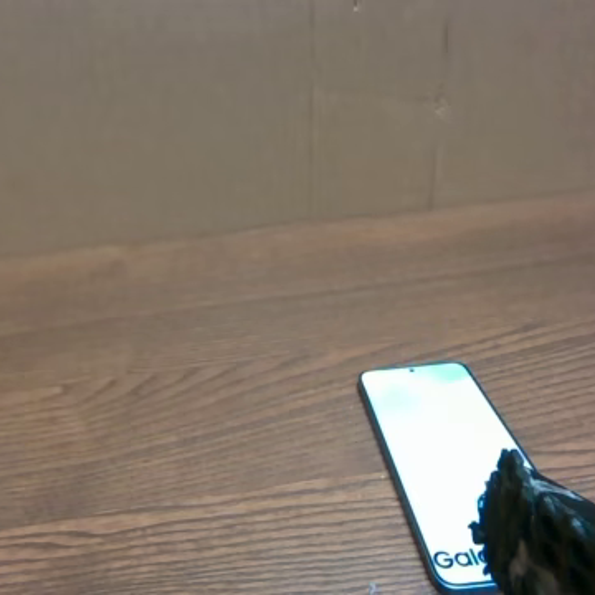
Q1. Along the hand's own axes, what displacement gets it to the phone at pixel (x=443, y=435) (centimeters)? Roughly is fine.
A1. Go 12 cm right, 14 cm down and 18 cm forward.

